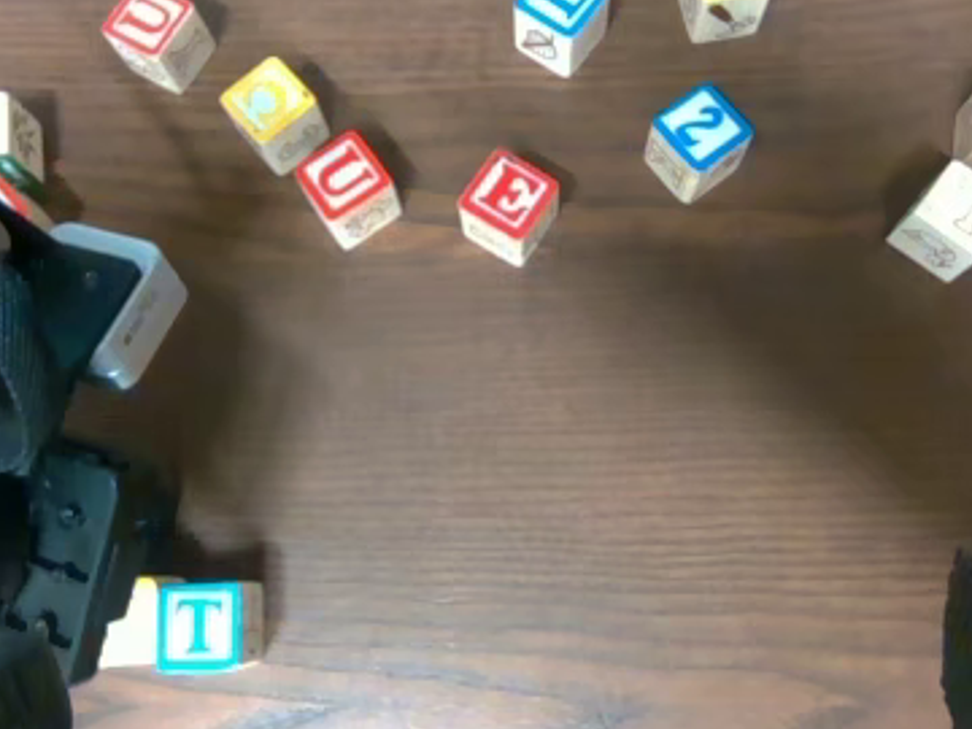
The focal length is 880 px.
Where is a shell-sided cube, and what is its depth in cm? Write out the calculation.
Location: (271, 103)
Edges: (249, 138), (307, 90)
Size in pixels = √((307 - 249)² + (138 - 90)²) = 75 px
Actual size ≈ 3.1 cm
Distance = focal length · actual size / size in pixels = 880 · 3.1 / 75 = 36.4 cm
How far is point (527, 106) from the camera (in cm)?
38.7
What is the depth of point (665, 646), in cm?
32.9
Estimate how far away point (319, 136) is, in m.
0.376
